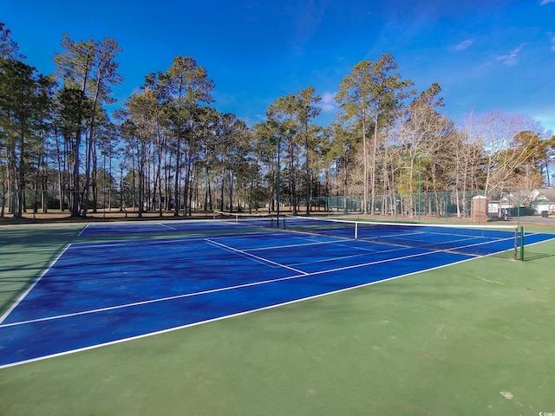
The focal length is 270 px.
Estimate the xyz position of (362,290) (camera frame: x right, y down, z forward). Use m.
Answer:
(1.62, 1.57, 5.13)

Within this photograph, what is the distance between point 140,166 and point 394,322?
36.9 metres

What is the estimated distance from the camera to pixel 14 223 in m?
21.0

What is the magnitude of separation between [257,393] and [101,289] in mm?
4430

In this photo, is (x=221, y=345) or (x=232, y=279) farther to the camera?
(x=232, y=279)

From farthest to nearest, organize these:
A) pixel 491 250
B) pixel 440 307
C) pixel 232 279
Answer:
1. pixel 491 250
2. pixel 232 279
3. pixel 440 307

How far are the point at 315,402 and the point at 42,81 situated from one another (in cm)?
3454

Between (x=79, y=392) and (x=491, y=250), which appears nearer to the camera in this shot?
(x=79, y=392)

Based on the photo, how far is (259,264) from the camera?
7.47 m

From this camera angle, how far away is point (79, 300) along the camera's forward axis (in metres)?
4.68

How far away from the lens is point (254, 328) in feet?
11.7

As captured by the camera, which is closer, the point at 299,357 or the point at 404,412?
the point at 404,412

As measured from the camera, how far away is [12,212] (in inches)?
1010

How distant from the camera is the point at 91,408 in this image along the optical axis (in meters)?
2.11

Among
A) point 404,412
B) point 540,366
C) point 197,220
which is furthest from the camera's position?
point 197,220

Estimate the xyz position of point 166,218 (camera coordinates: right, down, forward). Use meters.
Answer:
(-11.43, 1.12, 27.92)

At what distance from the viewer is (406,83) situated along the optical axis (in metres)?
28.9

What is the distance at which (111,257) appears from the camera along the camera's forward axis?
27.2 ft

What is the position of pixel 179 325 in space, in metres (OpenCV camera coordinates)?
(-1.32, 1.59, 3.66)

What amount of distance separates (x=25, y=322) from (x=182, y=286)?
234 centimetres

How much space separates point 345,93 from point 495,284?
29.3 m

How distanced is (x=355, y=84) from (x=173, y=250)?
28.2 m

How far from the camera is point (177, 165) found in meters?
28.9
